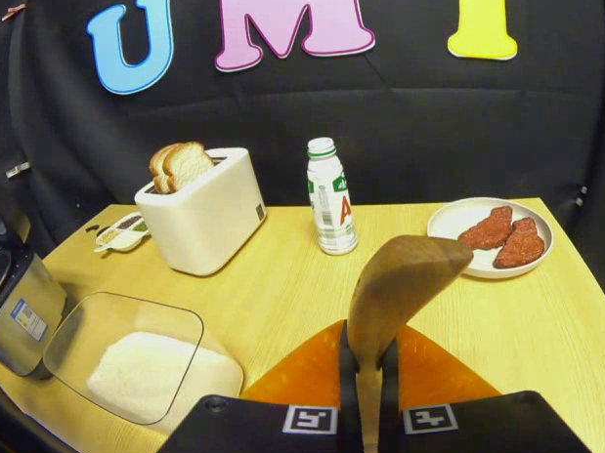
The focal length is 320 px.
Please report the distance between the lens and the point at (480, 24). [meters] 0.431
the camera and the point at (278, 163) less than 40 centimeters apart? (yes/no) No.
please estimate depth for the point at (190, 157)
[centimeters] 47.5
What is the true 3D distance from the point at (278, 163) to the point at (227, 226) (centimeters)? 27.1
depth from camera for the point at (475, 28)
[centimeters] 44.0
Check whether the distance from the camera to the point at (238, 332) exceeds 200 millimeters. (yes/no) Yes.
